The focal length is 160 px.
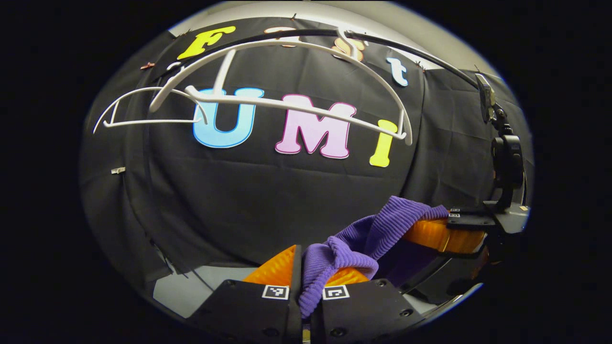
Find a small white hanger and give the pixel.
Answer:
[153, 122]

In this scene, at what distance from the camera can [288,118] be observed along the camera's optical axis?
555 millimetres

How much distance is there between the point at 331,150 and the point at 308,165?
0.392 ft

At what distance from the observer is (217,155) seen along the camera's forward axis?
1.723 ft

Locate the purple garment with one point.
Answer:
[377,229]

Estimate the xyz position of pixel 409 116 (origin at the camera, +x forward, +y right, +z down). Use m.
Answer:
(0.677, 0.605, -0.376)

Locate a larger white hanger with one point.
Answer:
[287,102]

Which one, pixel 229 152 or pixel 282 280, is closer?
pixel 282 280

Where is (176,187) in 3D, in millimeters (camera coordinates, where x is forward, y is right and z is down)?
(505, -583, 68)

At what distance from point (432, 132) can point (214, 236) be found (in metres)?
1.392

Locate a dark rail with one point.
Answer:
[406,50]

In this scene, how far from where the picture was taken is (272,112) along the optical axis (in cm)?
53.9

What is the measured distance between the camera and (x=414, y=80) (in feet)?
2.055

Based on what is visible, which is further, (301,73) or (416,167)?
(416,167)

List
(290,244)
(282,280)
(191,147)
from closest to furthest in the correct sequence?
(282,280) < (191,147) < (290,244)

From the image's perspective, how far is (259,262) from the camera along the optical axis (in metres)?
0.711

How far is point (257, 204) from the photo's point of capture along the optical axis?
24.02 inches

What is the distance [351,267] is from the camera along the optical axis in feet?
0.298

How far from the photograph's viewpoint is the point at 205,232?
0.600 meters

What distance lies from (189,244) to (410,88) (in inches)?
67.20

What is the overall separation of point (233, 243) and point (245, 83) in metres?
0.848
